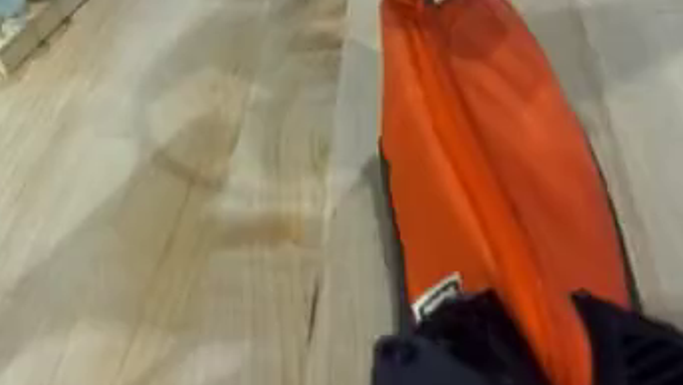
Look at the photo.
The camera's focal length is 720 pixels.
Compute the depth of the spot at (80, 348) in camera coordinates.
About 27.2 cm from the camera.
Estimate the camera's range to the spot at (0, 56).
It's roughly 40.2 cm from the lens.
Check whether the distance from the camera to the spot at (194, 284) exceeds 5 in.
Yes
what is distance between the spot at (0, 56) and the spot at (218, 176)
Estimated: 15.5 cm.
